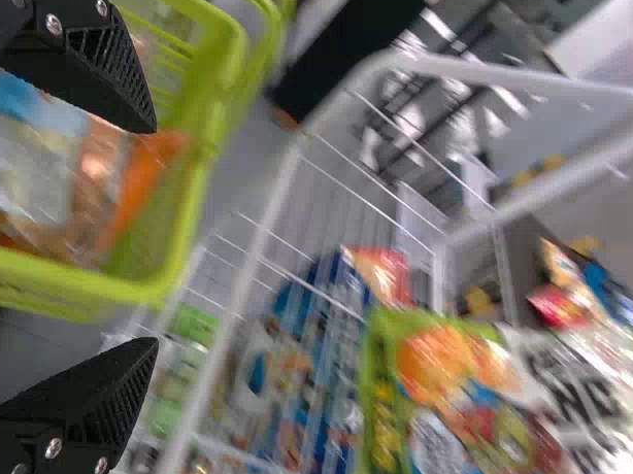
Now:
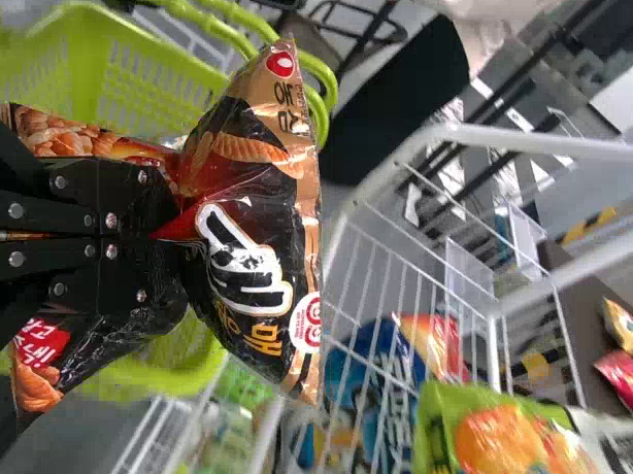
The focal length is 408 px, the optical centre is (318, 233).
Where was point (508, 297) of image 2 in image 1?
[455, 232]
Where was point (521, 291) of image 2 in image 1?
[466, 226]
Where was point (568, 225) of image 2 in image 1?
[518, 171]
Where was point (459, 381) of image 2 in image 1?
[404, 308]
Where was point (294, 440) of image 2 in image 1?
[247, 367]
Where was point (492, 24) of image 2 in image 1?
out of view
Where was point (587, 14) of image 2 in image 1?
out of view
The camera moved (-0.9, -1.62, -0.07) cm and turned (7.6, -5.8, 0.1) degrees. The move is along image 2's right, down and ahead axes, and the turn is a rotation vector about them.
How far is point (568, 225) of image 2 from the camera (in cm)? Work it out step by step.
Same point in image 1: (518, 171)
Lens distortion: small
Corrected for the turn = (518, 171) rotated by (-7.6, 5.8, -0.1) degrees = (569, 223)
Shift in y = 223 - 225 = -2 px, too small to triangulate
Depth by eye ~ 221.7 cm
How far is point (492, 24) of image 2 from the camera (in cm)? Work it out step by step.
Same point in image 1: out of view, so can't triangulate
Depth by eye ~ 150.7 cm
